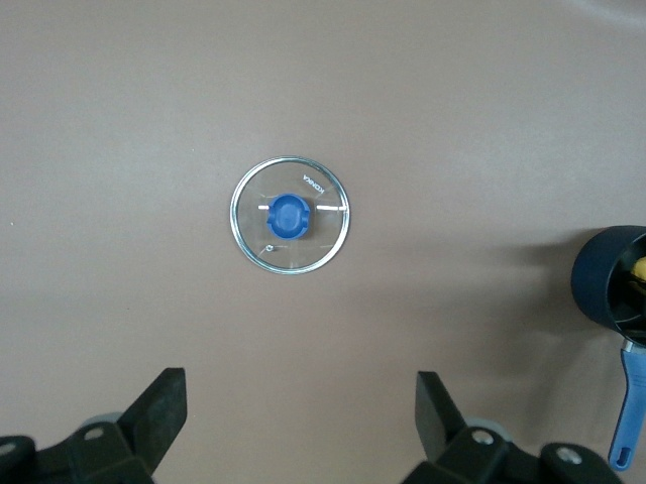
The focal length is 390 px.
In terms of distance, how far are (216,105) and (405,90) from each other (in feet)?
0.886

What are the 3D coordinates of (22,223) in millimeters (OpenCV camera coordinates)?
(-443, -34, 566)

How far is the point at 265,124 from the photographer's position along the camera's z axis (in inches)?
21.98

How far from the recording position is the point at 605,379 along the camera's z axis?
61.4 centimetres

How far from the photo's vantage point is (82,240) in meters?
0.571

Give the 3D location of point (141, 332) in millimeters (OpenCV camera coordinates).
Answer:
(-279, 130, 589)

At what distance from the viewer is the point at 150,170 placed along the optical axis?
0.562m

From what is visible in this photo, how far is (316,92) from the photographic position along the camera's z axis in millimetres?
555

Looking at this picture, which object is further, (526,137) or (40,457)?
(526,137)

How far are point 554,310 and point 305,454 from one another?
1.478 ft

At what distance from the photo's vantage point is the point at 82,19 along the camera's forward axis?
536 mm

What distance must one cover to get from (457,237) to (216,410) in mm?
456

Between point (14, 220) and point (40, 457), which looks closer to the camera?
point (40, 457)

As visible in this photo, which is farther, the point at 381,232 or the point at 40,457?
the point at 381,232

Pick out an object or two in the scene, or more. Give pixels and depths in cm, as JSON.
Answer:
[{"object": "lid", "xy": [291, 216], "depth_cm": 51.7}, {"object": "pot", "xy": [606, 277], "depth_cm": 51.5}]

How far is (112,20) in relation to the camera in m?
0.537

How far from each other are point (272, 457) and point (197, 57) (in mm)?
611

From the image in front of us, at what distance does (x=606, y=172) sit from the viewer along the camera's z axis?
578mm
